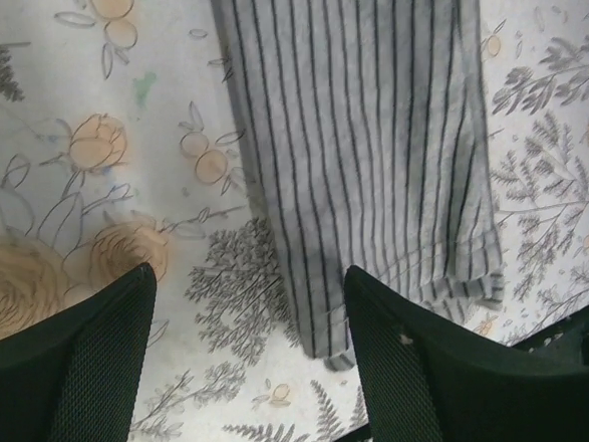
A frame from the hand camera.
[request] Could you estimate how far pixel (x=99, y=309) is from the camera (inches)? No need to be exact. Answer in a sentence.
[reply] The range from the camera to pixel (x=99, y=309) is 4 inches.
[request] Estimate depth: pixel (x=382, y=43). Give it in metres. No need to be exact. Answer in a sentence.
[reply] Relative to the camera, pixel (x=382, y=43) sits at a depth of 0.17 metres.
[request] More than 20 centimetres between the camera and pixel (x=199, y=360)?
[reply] No.
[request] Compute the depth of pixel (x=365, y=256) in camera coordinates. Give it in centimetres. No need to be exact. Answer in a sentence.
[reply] Measured from the camera, pixel (x=365, y=256) is 19 centimetres away.
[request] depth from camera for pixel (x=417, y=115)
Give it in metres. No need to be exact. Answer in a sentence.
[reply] Along the camera's viewing axis, pixel (x=417, y=115) is 0.19 metres out.
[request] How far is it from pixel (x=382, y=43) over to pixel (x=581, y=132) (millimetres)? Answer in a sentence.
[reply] Taking depth into account, pixel (x=382, y=43) and pixel (x=581, y=132) are 156 millimetres apart.
